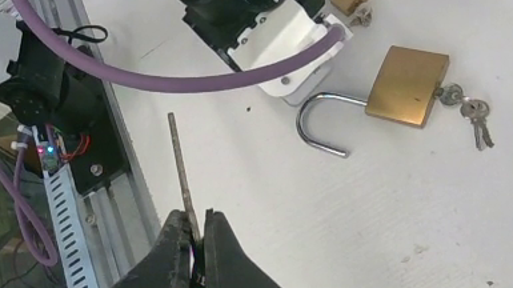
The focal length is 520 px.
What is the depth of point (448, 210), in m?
0.41
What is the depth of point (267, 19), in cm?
37.3
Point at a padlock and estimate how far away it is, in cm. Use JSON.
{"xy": [411, 76], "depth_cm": 44.0}
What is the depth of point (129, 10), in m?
0.66
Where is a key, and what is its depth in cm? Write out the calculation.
Pixel: (476, 110)
Endpoints: (474, 101), (480, 150)
Apparent size = √((480 − 474)² + (150 − 101)²) = 49 px
True size ≈ 4.1 cm
Distance from the camera = focal length × true size ÷ apparent size = 520 × 4.1 ÷ 49 = 43.5 cm
